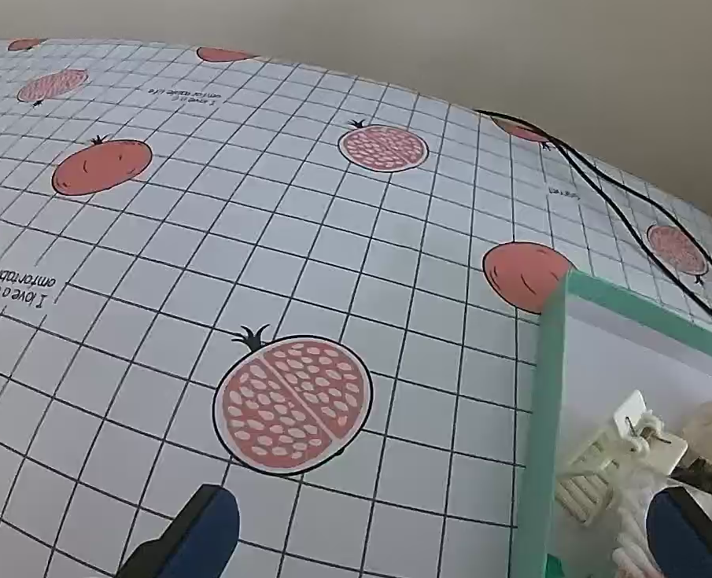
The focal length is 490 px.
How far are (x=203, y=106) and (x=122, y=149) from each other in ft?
0.256

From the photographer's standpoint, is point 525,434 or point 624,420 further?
point 525,434

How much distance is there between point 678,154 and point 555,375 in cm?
42.4

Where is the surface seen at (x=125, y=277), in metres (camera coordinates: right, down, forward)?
(-0.118, -0.009, 0.228)

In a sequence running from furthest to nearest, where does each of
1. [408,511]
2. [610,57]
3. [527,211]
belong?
[610,57], [527,211], [408,511]

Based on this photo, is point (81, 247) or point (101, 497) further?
point (81, 247)

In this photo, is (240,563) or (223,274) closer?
(240,563)

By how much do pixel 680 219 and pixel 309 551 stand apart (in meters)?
0.428

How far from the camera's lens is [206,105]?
351 mm

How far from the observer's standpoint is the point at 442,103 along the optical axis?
416 millimetres

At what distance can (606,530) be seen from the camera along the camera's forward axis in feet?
0.560

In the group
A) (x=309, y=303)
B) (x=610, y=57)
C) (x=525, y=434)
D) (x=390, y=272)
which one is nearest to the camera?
(x=525, y=434)

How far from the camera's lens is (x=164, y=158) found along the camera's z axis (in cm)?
29.8

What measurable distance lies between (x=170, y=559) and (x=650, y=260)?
14.39 inches

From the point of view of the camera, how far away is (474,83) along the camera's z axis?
47.8 cm

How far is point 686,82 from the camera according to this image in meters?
0.393

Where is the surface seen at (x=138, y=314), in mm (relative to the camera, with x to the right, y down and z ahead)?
(-105, 9, 215)

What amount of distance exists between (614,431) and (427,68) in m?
0.434

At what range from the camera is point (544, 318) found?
245mm

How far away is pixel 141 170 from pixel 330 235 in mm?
137

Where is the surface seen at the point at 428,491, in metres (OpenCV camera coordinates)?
(0.027, 0.080, 0.179)

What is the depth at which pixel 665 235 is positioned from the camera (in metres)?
0.352

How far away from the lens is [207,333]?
214 millimetres
